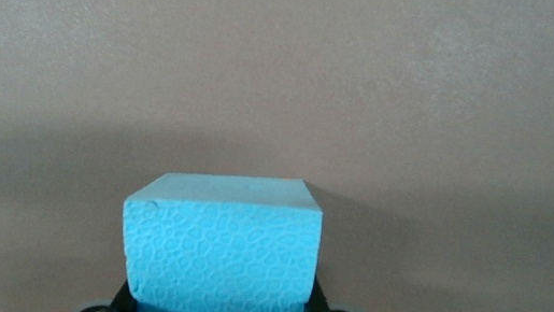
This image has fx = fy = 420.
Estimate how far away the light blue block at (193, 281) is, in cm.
12.2
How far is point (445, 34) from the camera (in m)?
0.167
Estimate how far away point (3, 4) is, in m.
0.179
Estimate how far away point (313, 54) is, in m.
0.171
